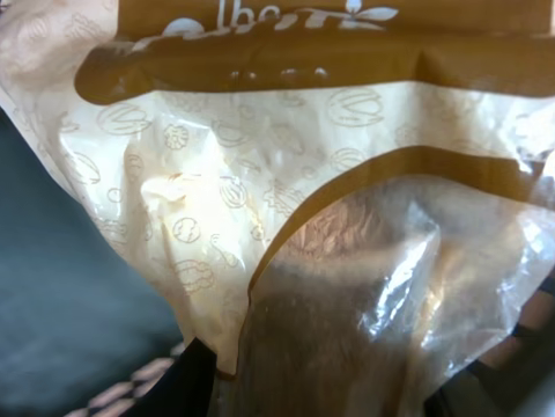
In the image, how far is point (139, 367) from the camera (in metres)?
0.323

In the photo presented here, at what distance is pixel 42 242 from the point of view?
319 millimetres

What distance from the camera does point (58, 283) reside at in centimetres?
32.0

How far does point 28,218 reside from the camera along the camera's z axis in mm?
315

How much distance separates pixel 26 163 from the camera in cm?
31.2

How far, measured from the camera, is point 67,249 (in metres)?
0.326

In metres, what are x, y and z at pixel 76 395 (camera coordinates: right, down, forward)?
(-0.157, 0.147, 0.299)

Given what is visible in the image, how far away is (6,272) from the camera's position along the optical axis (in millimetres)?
310

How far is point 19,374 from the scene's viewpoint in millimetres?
286

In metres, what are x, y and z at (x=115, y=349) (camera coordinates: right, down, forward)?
(-0.134, 0.116, 0.315)

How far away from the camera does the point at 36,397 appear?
0.289 meters
